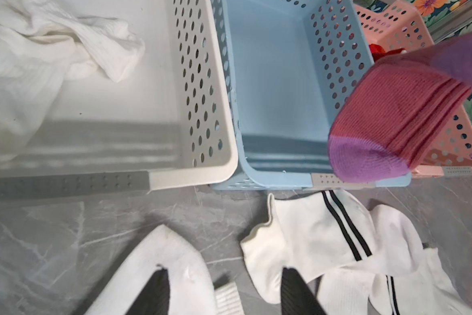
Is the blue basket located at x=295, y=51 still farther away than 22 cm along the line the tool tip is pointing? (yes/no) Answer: yes
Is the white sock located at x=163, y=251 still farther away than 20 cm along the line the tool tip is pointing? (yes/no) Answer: no
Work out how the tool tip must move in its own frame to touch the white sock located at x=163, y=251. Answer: left 5.1 cm, down 8.4 cm, forward 8.4 cm
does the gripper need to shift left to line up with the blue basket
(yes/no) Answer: no
